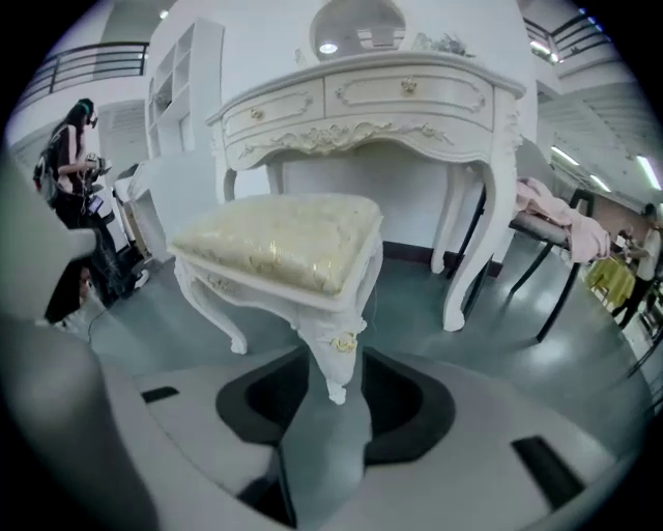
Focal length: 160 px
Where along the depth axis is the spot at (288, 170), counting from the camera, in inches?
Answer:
32.0
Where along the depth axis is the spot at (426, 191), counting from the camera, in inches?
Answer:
25.8
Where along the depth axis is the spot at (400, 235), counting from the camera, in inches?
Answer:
32.6
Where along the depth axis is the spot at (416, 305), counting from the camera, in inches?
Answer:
25.1
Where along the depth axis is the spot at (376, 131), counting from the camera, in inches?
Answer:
11.2
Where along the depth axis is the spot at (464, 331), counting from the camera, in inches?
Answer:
19.9
